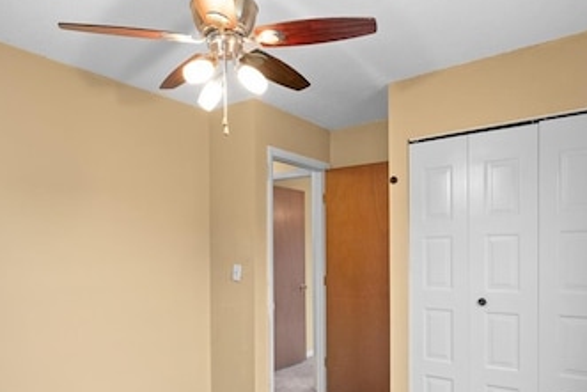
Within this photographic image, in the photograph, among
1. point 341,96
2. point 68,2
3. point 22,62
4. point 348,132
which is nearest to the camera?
point 68,2

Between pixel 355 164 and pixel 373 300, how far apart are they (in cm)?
122

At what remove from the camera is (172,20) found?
229 cm

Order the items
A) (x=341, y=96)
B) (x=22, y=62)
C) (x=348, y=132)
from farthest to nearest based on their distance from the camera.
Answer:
(x=348, y=132)
(x=341, y=96)
(x=22, y=62)

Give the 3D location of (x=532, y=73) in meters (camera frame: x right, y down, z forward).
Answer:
(1.30, -0.63, 2.56)

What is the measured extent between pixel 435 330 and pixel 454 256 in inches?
18.9

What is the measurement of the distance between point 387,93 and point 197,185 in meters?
1.53

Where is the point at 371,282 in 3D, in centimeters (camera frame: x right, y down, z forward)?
(66, 75, 367)

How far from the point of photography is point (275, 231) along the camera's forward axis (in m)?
4.83

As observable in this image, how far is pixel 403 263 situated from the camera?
284cm

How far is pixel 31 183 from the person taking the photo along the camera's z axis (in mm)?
2492

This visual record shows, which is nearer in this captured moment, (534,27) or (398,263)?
(534,27)

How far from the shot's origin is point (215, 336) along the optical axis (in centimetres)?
334

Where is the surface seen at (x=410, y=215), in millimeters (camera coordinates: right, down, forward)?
(745, 145, 2841)

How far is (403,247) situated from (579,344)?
1.09m

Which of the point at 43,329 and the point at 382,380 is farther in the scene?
the point at 382,380

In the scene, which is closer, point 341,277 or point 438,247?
point 438,247

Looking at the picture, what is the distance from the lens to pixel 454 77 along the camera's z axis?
9.21 feet

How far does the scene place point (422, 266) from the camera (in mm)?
2761

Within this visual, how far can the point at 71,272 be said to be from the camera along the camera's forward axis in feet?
8.52

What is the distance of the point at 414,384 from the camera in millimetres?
2692

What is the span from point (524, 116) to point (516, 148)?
173mm

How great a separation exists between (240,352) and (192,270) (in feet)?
2.34
